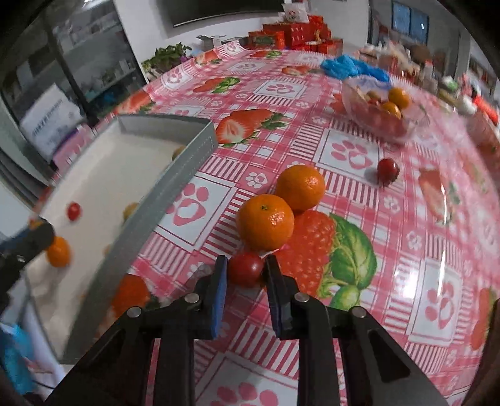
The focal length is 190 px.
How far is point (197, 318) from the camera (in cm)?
7.2
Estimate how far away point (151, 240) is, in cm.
15.7
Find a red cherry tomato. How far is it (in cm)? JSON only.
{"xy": [245, 267], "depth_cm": 11.1}
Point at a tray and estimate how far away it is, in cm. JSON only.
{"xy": [127, 165], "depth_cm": 21.5}
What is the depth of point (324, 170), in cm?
16.8
